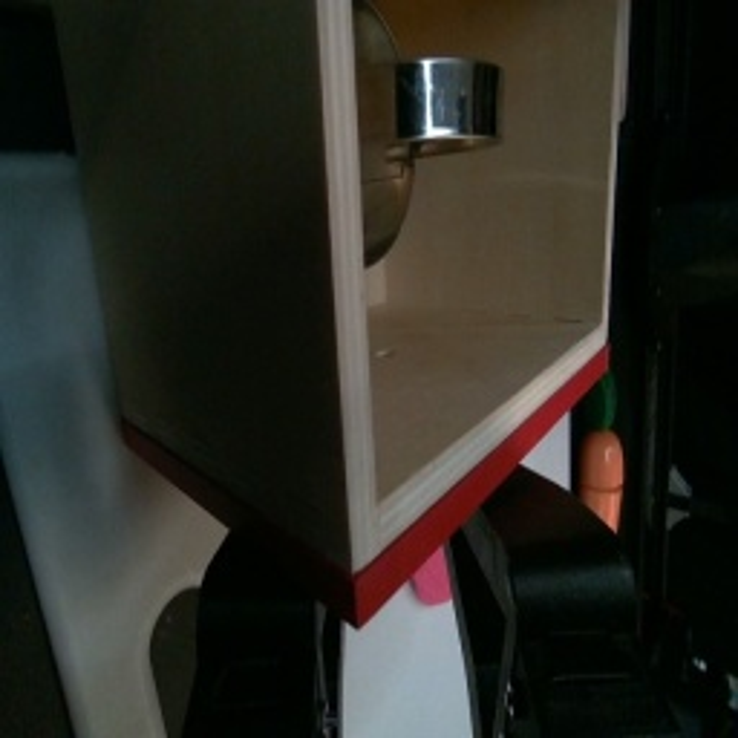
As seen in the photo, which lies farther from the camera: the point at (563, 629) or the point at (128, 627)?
the point at (128, 627)
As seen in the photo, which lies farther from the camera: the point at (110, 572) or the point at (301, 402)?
the point at (110, 572)
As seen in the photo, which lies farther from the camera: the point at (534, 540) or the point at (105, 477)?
the point at (105, 477)
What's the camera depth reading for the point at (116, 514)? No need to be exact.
12 cm
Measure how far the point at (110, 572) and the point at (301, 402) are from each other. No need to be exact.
9 cm
